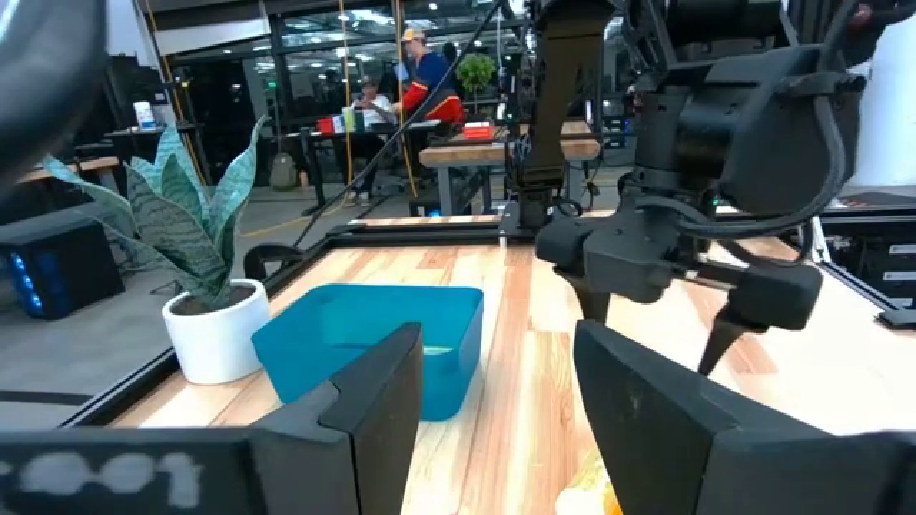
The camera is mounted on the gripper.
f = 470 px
Could you estimate how far the green plant near (182, 221) is from the camera? I need it in meters. Tell me briefly.
0.389 m from the camera.
Is 1 m more than the distance from the fingertips to the white pot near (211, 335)?
Yes
Sideways adjustment for the green plant near (182, 221)? I need it in meters. Tell me briefly.
Probably 0.247 m left.
